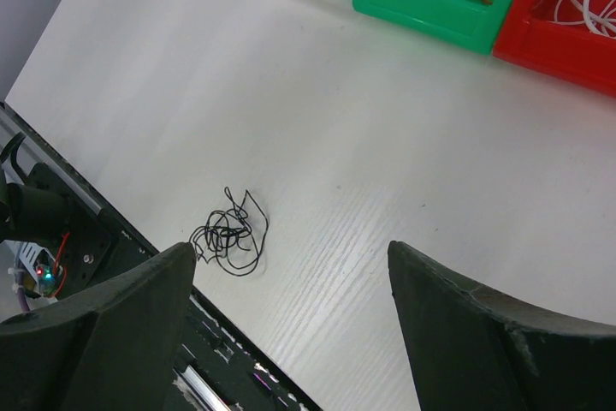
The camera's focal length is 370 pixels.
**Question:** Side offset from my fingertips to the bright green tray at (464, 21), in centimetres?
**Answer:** Right: 12.2 cm.

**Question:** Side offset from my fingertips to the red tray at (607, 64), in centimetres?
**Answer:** Right: 19.0 cm.

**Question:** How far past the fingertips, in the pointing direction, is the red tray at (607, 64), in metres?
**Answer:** 0.123 m.

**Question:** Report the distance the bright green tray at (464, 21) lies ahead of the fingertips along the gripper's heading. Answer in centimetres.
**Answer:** 18.2 cm.

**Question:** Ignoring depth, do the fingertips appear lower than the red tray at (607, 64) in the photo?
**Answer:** Yes.

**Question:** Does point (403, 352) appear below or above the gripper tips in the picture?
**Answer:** Below.

